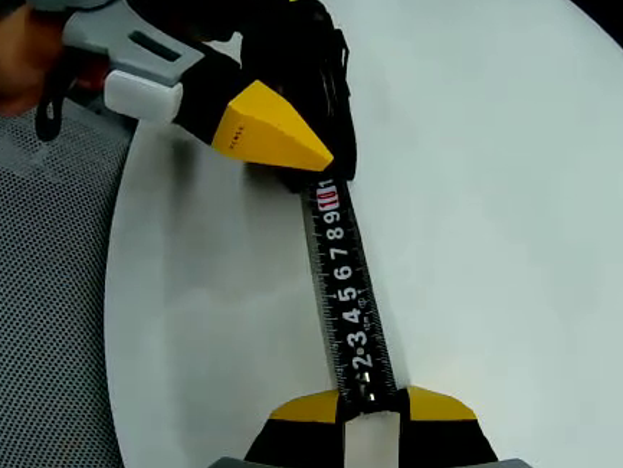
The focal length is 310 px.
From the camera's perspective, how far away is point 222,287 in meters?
0.163

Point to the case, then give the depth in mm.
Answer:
(315,51), 122 mm

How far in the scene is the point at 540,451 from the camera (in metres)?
0.088

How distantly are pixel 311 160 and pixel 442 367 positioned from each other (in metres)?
0.110

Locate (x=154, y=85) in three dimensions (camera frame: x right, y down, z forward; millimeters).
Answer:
(-64, -56, 97)

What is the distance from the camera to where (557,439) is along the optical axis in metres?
0.087

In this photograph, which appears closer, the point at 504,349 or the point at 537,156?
the point at 504,349

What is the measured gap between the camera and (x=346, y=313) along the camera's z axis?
0.119 metres

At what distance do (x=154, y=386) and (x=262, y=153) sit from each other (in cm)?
14.7

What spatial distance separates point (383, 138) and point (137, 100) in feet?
0.452

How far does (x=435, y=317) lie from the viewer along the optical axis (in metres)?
0.130

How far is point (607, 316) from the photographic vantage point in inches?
3.99

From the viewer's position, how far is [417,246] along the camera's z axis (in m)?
0.146

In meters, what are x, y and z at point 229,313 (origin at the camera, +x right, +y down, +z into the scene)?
(-0.045, 0.042, 0.156)

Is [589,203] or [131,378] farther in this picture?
[131,378]

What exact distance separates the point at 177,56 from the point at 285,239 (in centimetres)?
10.7

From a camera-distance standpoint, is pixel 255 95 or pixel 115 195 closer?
pixel 255 95

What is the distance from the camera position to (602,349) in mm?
96

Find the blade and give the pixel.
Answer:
(344,306)
